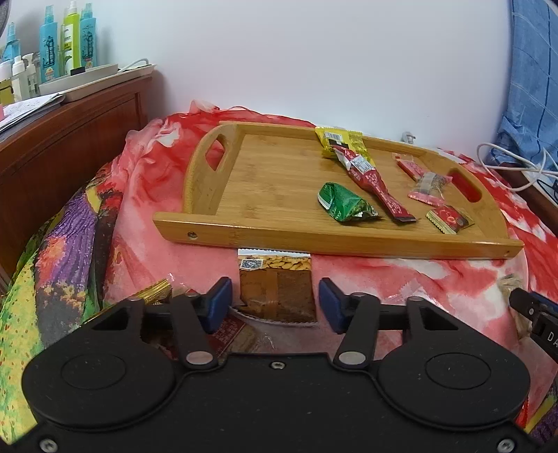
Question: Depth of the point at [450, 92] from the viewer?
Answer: about 51.0 centimeters

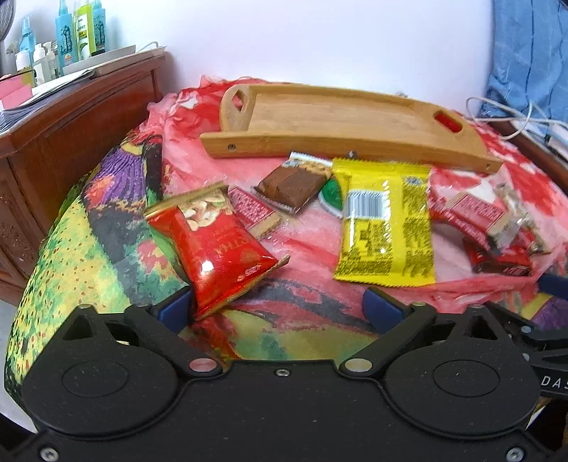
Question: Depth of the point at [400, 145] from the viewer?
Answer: about 25.3 centimeters

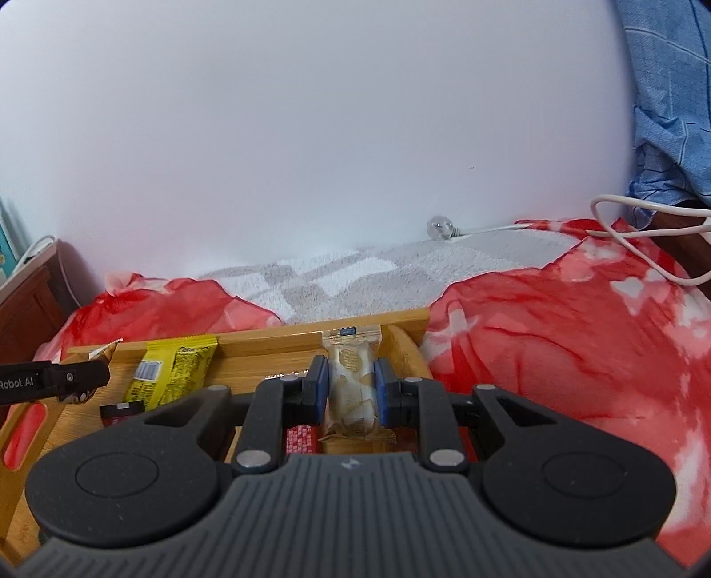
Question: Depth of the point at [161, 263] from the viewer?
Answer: about 46.7 centimeters

